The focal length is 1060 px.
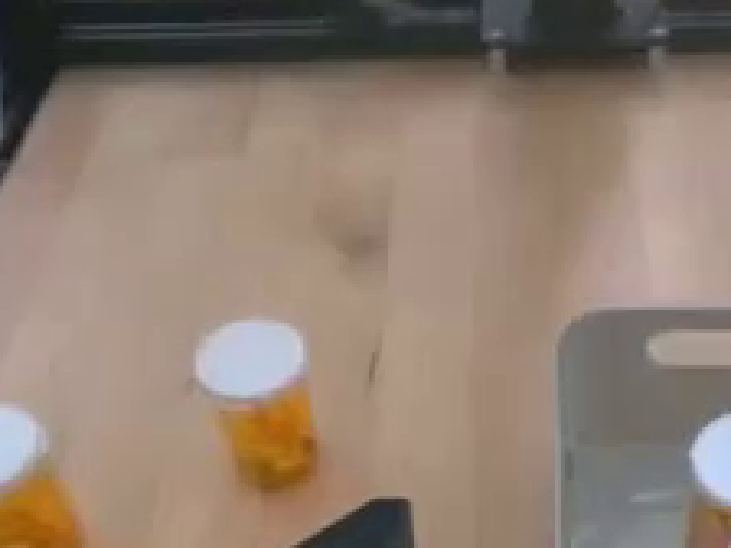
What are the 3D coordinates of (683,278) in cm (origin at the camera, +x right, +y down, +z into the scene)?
(16.8, 0.2, 54.3)

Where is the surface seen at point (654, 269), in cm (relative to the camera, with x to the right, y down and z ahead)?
(15.5, -0.3, 55.2)

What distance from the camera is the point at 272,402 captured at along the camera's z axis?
439mm

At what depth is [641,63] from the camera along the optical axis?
70.4 cm

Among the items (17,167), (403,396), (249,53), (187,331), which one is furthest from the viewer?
(249,53)

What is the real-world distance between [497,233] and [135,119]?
0.254 meters

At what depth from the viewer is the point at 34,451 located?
1.391ft

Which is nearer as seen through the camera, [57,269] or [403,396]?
[403,396]

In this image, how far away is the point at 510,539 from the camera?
0.435 meters

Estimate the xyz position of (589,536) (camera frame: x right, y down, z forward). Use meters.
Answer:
(0.094, 0.110, 0.430)

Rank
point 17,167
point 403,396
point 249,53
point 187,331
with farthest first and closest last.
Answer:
point 249,53 > point 17,167 > point 187,331 > point 403,396

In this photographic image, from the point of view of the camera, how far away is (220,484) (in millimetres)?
478

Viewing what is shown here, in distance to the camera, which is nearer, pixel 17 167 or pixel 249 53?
pixel 17 167

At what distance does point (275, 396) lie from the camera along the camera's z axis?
0.438m

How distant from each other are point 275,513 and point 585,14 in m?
0.404

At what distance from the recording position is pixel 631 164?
0.622 meters

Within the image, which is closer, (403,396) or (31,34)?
(403,396)

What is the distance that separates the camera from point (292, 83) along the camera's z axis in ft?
2.372

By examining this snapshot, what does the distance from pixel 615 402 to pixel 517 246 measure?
145 mm

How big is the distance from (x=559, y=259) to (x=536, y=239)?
0.020 meters

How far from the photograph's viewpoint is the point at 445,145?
657mm

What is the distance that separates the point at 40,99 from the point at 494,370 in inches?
14.94

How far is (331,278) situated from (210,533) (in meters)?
0.165
